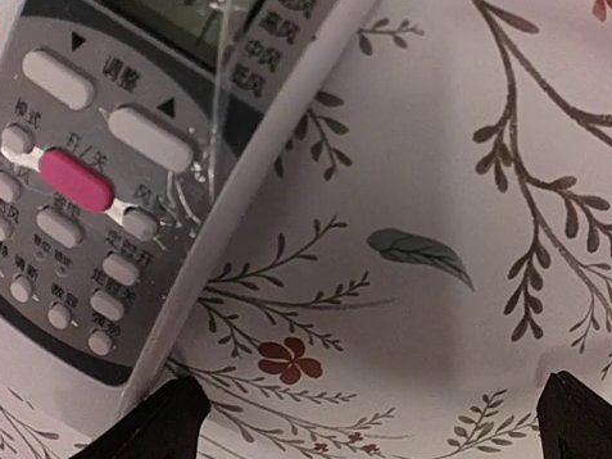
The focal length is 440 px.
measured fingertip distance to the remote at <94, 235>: 70 mm
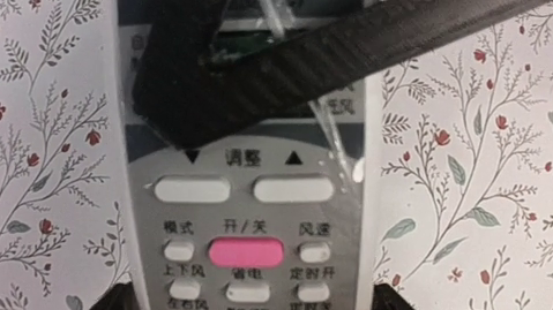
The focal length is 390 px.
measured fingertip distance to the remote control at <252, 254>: 32 mm
